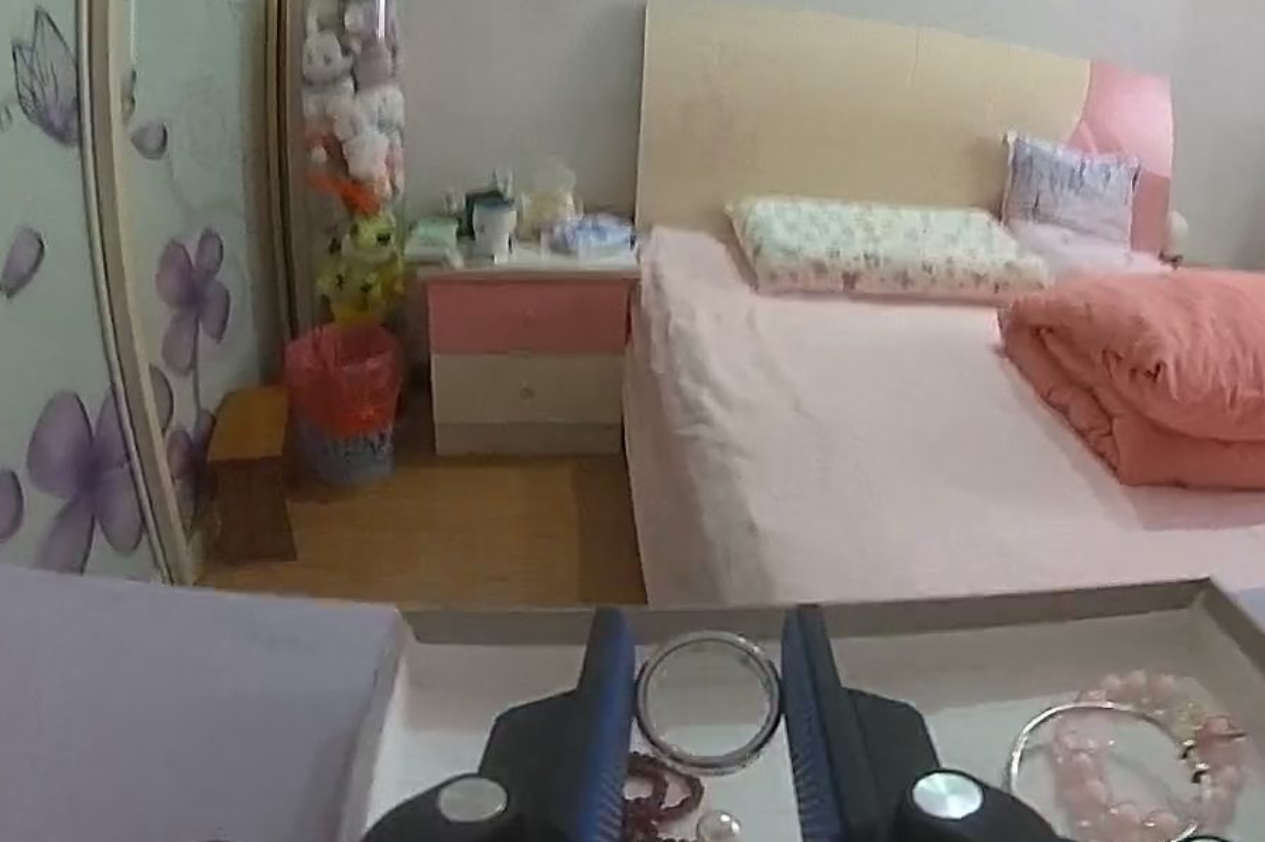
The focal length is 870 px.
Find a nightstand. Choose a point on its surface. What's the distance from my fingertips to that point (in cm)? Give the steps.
Where the fingertips would meet: pixel (707, 650), depth ≈ 13.1 cm
Nightstand: pixel (527, 334), depth ≈ 182.8 cm
Ahead = object depth - fingertip depth = 182.8 - 13.1 = 169.7 cm
Right of the fingertips ≈ -38.8 cm
Down from the fingertips ≈ -22.7 cm
Straight-line distance = √(ahead² + right² + down²) = √(169.7² + (-38.8)² + (-22.7)²) = 175.6 cm
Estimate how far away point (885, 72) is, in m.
1.980
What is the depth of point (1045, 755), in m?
0.272
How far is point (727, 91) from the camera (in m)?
1.947
